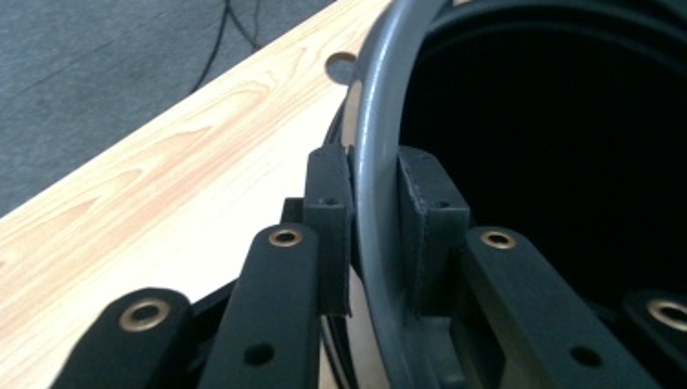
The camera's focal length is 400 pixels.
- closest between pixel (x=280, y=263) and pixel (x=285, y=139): pixel (x=280, y=263)
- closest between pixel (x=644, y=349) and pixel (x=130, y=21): pixel (x=644, y=349)
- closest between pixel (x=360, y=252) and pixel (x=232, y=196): pixel (x=360, y=252)
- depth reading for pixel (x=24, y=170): 39.7 inches
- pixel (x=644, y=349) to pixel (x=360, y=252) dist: 2.0 inches
